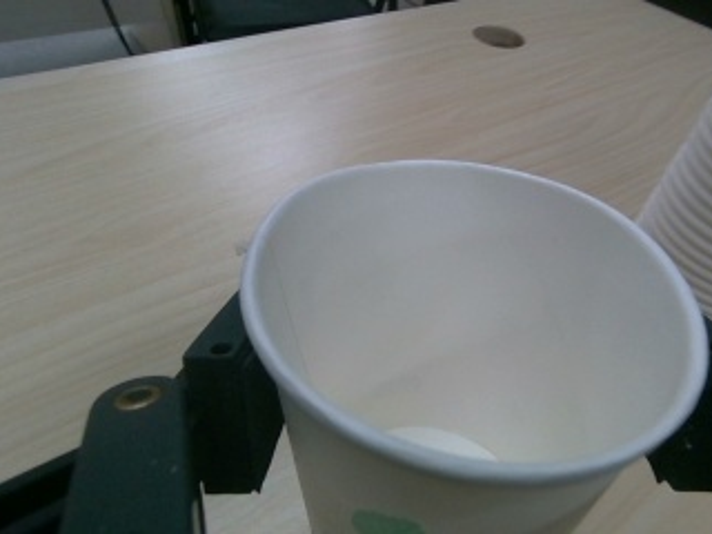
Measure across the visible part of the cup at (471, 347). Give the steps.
True span ~ 5.8 cm
Edges: (254, 347), (704, 347)
Span in the image = 704 - 254 = 450 px
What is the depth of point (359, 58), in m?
0.385
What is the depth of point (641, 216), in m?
0.222
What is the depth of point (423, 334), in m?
0.109
